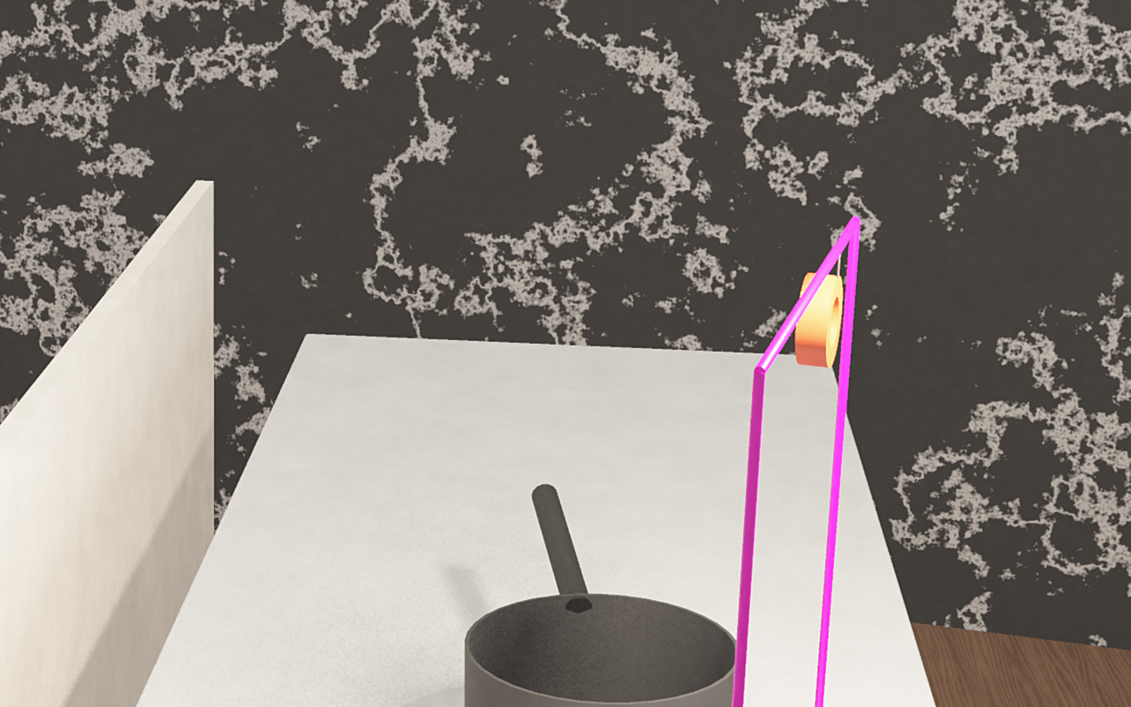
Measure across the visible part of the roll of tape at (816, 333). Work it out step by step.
Real size ~ 5.2 cm
Opposite edges: (813, 365), (823, 280)
Size in pixels = sqrt((823 - 813)**2 + (365 - 280)**2) = 86 px
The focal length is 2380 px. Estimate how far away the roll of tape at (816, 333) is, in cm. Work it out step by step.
Distance = focal length * real size / size in pixels = 2380 * 5.2 / 86 = 143.9 cm
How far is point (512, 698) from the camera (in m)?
1.650
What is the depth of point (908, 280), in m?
4.228
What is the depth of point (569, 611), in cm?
181.5
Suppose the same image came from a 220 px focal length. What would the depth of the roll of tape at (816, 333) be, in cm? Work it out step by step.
Distance = focal length * real size / size in pixels = 220 * 5.2 / 86 = 13.3 cm
